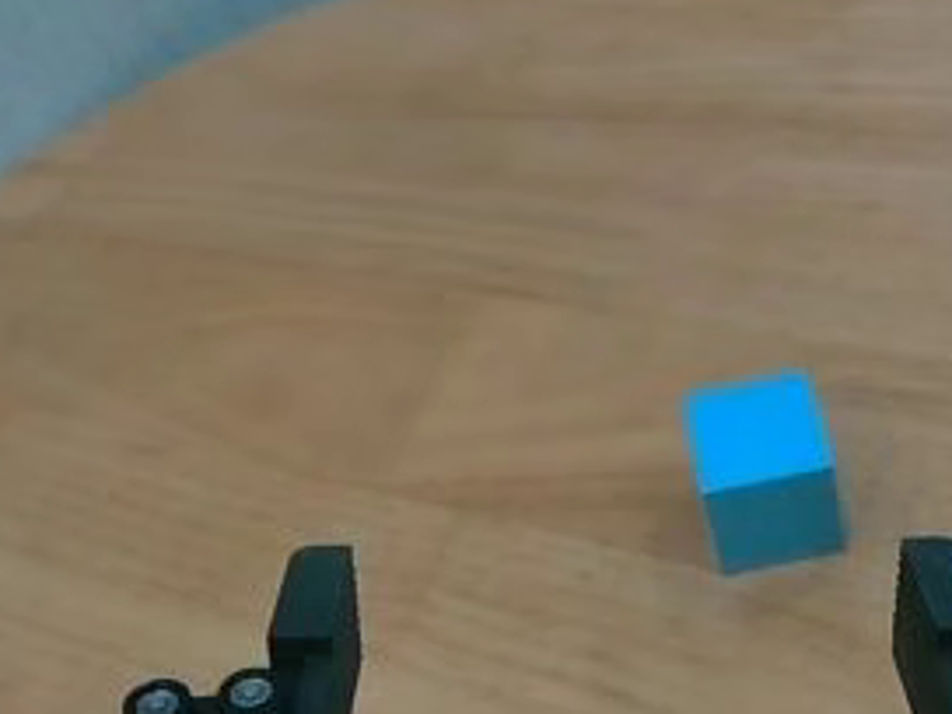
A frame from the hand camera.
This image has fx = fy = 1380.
<question>i wonder if the light blue block located at (761, 453) is wider than 4.5 cm
Write 1 for yes and 0 for no.</question>
<answer>0</answer>
